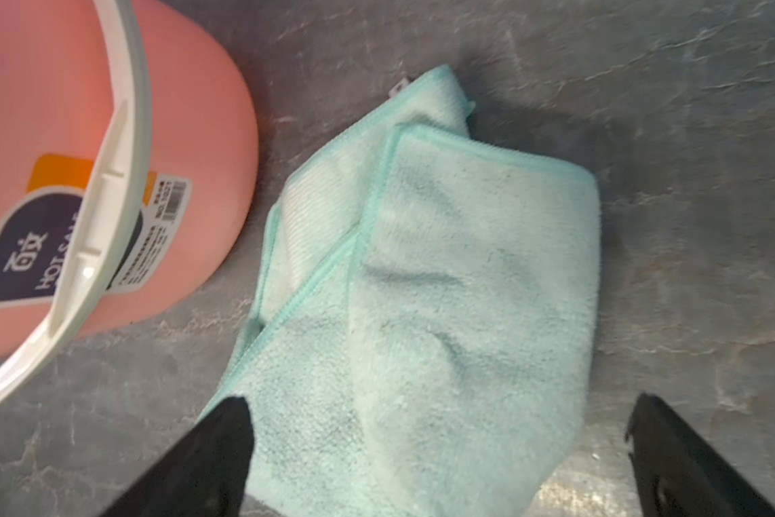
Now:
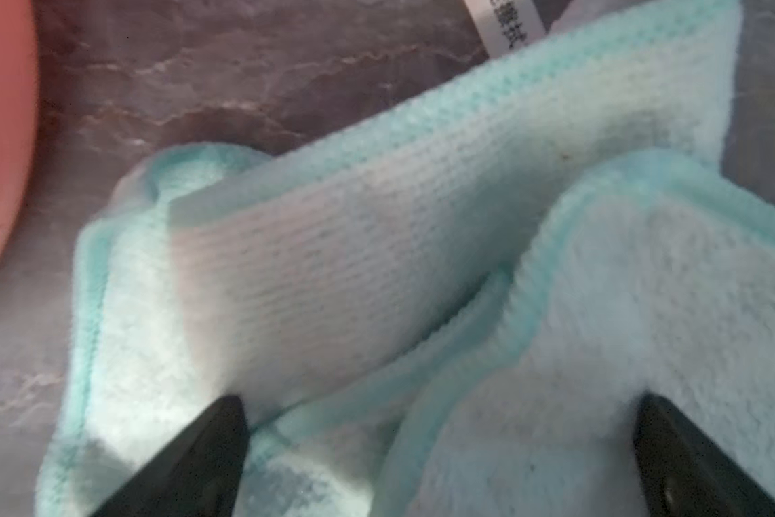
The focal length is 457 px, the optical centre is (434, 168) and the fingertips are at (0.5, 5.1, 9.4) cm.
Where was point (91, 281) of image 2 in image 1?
[266, 240]
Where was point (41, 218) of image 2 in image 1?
[252, 225]
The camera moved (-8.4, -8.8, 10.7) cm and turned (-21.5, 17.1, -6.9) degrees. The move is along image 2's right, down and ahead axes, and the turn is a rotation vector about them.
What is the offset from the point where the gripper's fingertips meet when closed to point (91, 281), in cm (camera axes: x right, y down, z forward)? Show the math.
In image 1: (266, 240)
Lens distortion: small
Corrected for the turn = (266, 240) rotated by (21.5, -17.1, 6.9) degrees = (81, 28)
Disparity in y = 28 - 281 = -253 px
Pixels from centre = 28 - 168 = -140 px
Depth = (focal length * move down - pixels from centre * move ahead) / disparity = (457 * (-8.8) - (-140) * 10.7) / (-253) = (-4021.6 - (-1498)) / (-253) = -2523.6 / (-253) = 10.0 cm
Right of the camera ~ -7.5 cm
Down from the camera ~ 2.3 cm
Offset = (right, down, depth) - fingertips = (-7.5, 2.3, 10.0) - (0.5, 5.1, 9.4) = (-8.0, -2.8, 0.6) cm
Between the fingers? no
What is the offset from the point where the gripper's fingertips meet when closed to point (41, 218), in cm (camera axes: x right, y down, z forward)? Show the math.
In image 1: (252, 225)
Lens distortion: small
Corrected for the turn = (252, 225) rotated by (21.5, -17.1, 6.9) degrees = (58, 6)
Disparity in y = 6 - 218 = -212 px
Pixels from centre = 6 - 168 = -162 px
Depth = (focal length * move down - pixels from centre * move ahead) / disparity = (457 * (-8.8) - (-162) * 10.7) / (-212) = (-4021.6 - (-1733.4)) / (-212) = -2288.2 / (-212) = 10.8 cm
Right of the camera = (x - centre x) * depth / focal length = (41 - 434) * 10.8 / 457 = -9.3 cm
Down from the camera = (y - centre y) * depth / focal length = (218 - 168) * 10.8 / 457 = 1.2 cm
Offset = (right, down, depth) - fingertips = (-9.3, 1.2, 10.8) - (0.5, 5.1, 9.4) = (-9.8, -3.9, 1.4) cm
Between the fingers? no
